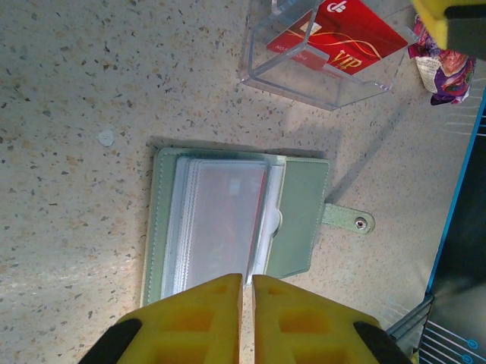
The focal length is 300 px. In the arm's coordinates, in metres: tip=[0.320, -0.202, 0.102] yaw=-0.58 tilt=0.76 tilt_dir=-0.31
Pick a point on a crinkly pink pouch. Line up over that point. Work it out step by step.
Crinkly pink pouch: pixel (444, 68)
Spot straight below the gripper: (134, 209)
Offset right in the image ~ 0.310 m
Offset up in the image ~ 0.086 m
Image right, in the arm's axes = (cos(yaw), sin(yaw)) = (cos(-0.58), sin(-0.58)) = (0.836, -0.548)
Image up, in the arm's axes = (-sin(yaw), cos(yaw)) = (0.548, 0.836)
Move = offset right * image right + offset up * image up = 0.310 * (0.836, -0.548) + 0.086 * (0.548, 0.836) = (0.306, -0.098) m
Goal = tip + move = (0.320, -0.202) + (0.306, -0.098) = (0.626, -0.300) m
Length of the move = sqrt(0.306**2 + (-0.098)**2) = 0.321 m
Lined up before moving (within 0.02 m)? 0.321 >= 0.02, so no
